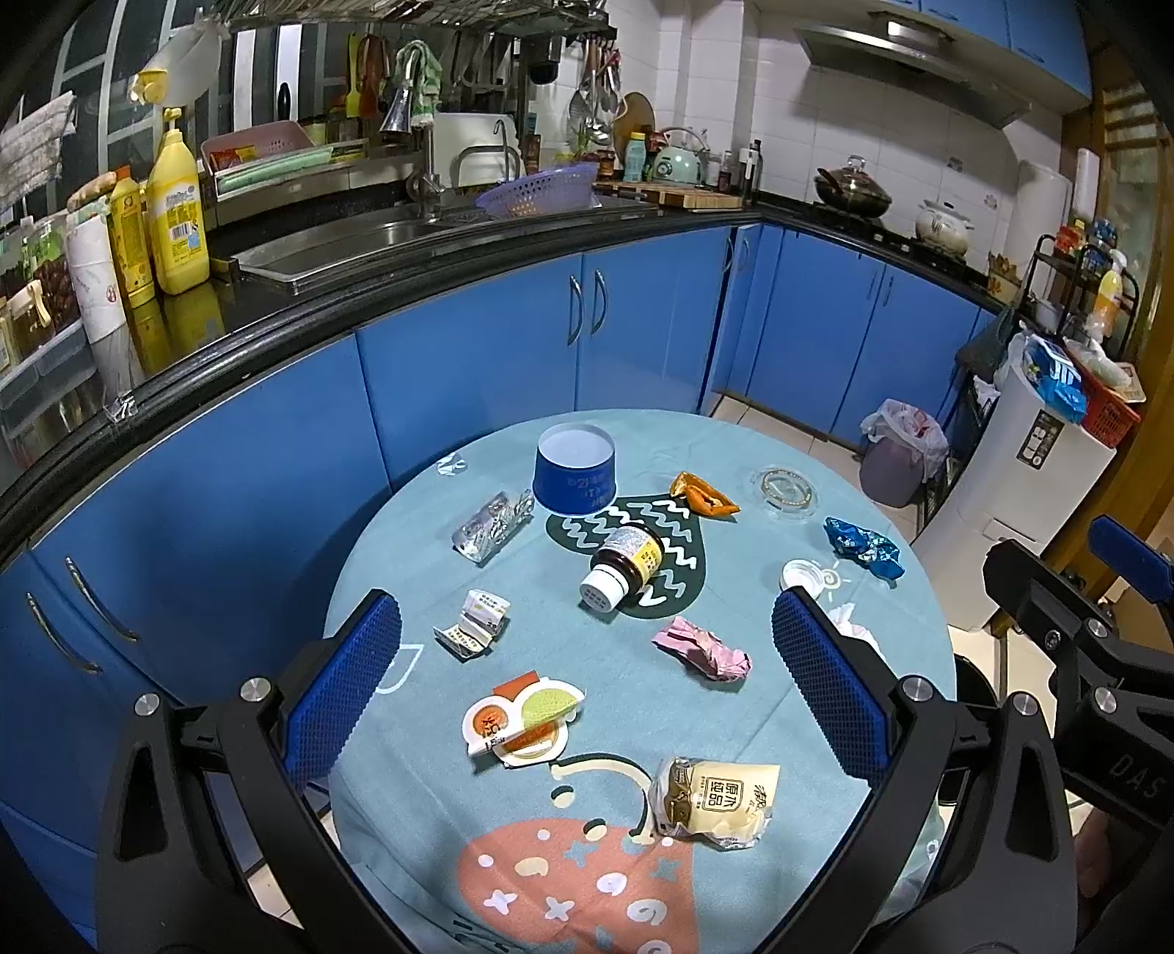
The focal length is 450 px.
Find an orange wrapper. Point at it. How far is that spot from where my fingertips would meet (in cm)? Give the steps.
Where the fingertips would meet: pixel (585, 589), depth ≈ 13.1 cm
Orange wrapper: pixel (706, 501), depth ≈ 43.1 cm
Ahead = object depth - fingertip depth = 43.1 - 13.1 = 30.0 cm
Right of the fingertips ≈ 11.8 cm
Down from the fingertips ≈ -0.5 cm
Total distance = √(ahead² + right² + down²) = √(30.0² + 11.8² + (-0.5)²) = 32.2 cm
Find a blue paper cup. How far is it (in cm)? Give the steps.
Pixel: (577, 455)
Edges: (574, 423), (574, 516)
Size in the image = 516 - 423 = 93 px
Actual size ≈ 8.9 cm
Depth = focal length · actual size / size in the image = 450 · 8.9 / 93 = 43.1 cm
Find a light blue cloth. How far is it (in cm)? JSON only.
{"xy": [413, 803], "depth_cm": 20.7}
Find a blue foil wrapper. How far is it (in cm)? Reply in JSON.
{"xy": [870, 548], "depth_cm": 36.5}
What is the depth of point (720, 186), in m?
1.498
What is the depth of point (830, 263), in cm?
125.5
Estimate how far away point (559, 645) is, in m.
0.310
